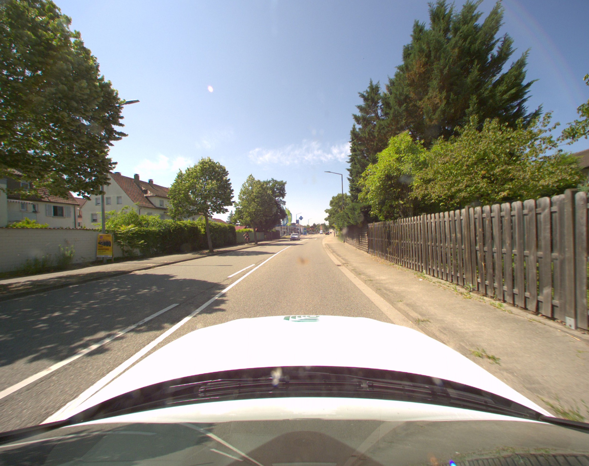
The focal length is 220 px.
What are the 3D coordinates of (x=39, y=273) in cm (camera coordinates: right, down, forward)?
(-961, 154, 818)

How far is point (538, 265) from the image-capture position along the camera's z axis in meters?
3.48

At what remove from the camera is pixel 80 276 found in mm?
7378

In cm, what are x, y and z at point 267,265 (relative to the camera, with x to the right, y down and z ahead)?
(-142, 153, 1004)

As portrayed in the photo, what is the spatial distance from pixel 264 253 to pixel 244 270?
7.28 meters

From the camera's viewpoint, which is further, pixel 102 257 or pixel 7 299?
pixel 102 257

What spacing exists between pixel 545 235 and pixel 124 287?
913 centimetres

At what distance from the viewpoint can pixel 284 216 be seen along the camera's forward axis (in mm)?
60827

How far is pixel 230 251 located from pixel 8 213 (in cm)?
1946

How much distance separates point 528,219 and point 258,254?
13.3 m

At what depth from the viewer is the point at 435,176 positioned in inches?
264

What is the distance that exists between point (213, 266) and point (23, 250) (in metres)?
7.64

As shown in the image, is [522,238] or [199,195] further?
[199,195]

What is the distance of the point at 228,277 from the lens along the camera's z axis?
744cm

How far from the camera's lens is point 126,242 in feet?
45.6

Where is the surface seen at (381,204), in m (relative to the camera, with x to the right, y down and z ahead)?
(4.75, -1.54, 12.64)

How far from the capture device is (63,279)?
22.9 feet

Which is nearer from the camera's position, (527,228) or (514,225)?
(527,228)

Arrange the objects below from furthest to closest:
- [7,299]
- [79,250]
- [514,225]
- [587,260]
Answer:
1. [79,250]
2. [7,299]
3. [514,225]
4. [587,260]

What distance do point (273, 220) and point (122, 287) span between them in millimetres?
38516

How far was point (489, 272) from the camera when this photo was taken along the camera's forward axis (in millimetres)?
4436

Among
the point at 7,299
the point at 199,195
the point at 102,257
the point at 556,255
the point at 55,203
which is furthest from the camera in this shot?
the point at 55,203

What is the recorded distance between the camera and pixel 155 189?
4522 centimetres
